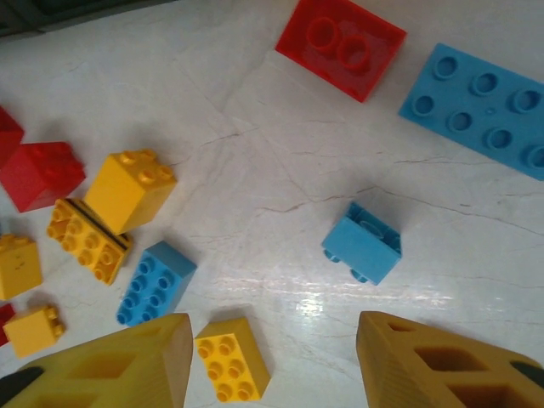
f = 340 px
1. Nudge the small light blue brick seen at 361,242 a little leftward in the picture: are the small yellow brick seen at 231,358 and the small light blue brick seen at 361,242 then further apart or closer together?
Closer together
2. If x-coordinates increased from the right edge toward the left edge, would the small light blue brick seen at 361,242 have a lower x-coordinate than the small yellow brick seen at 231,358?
Yes
